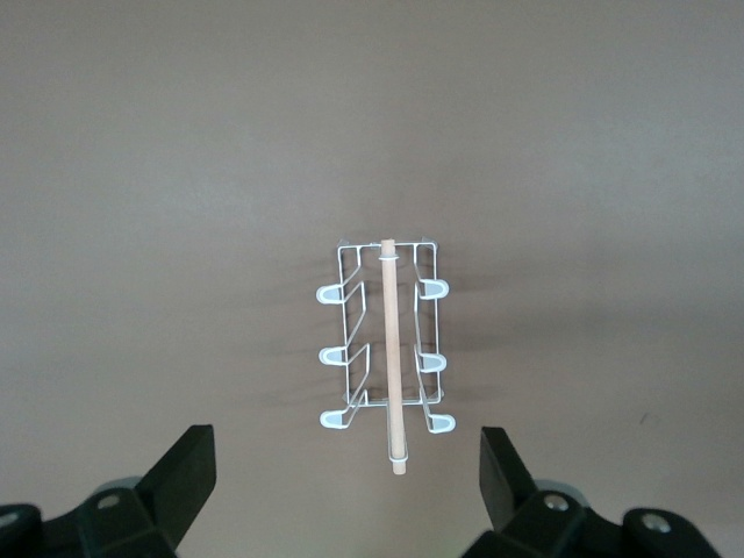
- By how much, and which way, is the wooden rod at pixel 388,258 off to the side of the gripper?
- right by 2.3 centimetres
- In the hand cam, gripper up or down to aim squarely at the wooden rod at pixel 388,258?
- up
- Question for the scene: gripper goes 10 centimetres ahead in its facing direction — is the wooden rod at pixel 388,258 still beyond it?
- yes
